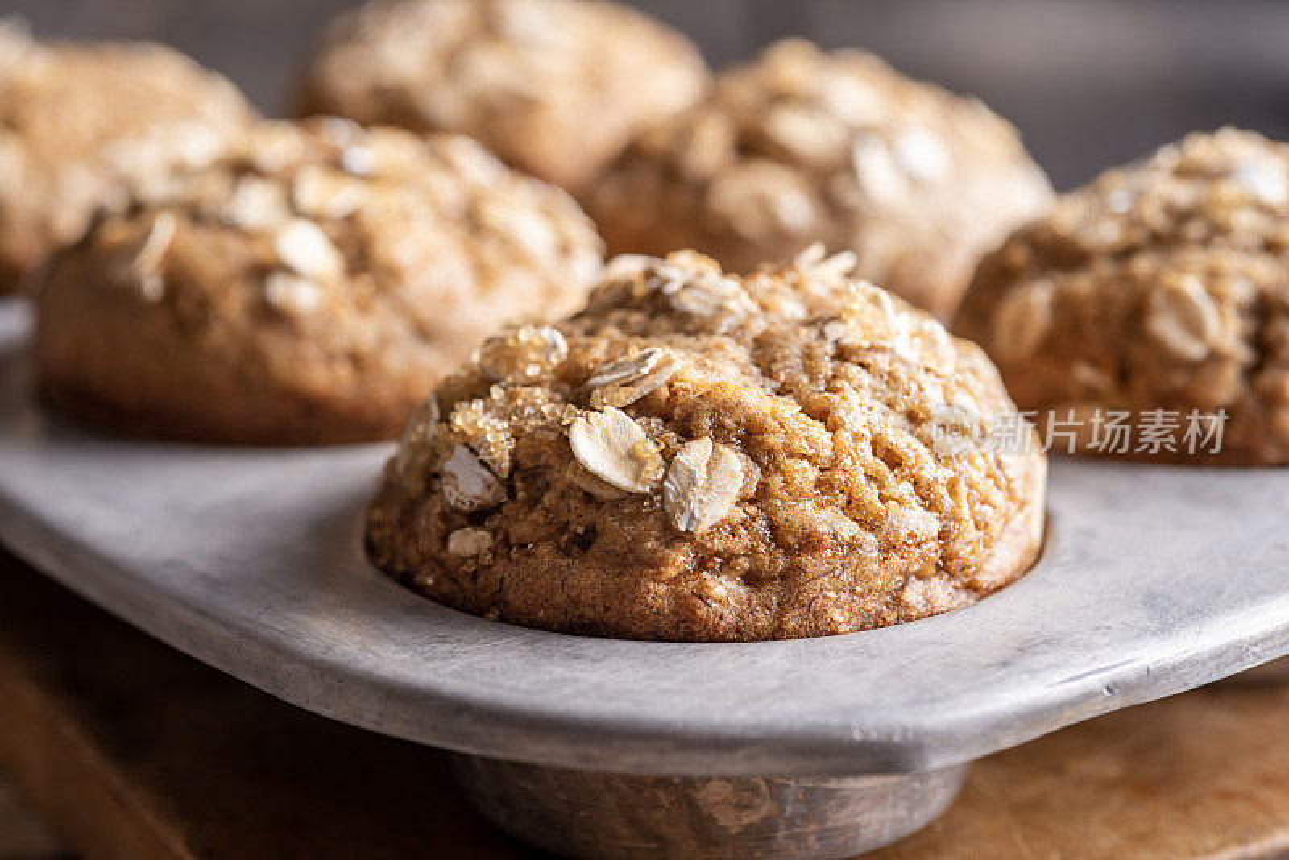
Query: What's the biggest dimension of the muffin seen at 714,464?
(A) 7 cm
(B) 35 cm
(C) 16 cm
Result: A
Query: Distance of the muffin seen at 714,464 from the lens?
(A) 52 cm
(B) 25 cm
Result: B
